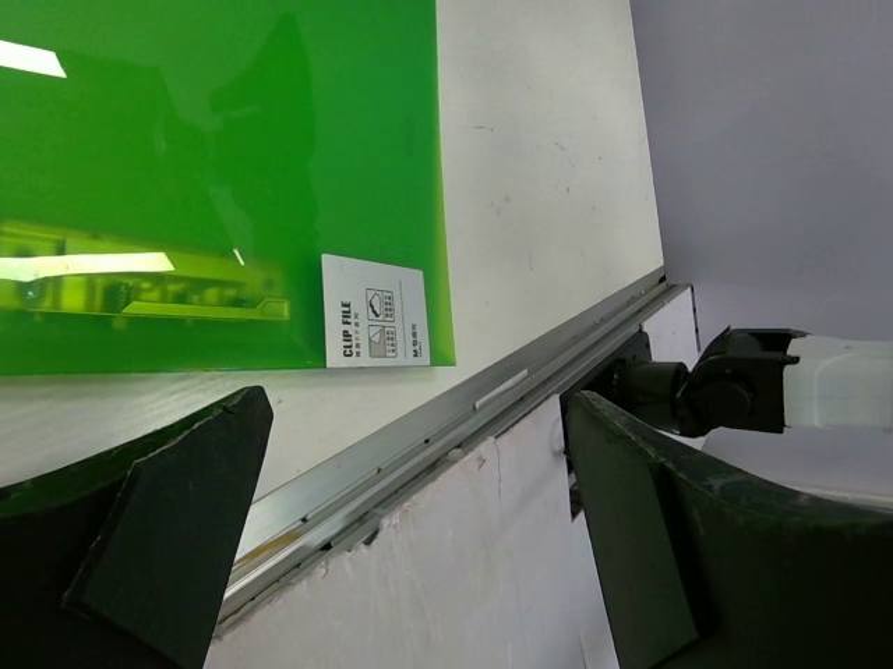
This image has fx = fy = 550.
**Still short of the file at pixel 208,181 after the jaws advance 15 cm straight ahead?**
No

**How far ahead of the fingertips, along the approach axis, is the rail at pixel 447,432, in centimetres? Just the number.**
9.3

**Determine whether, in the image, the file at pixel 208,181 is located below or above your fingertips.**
Above

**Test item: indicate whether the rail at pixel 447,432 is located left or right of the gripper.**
right

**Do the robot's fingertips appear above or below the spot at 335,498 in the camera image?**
Above

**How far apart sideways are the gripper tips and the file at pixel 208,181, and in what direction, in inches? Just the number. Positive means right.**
-3.4

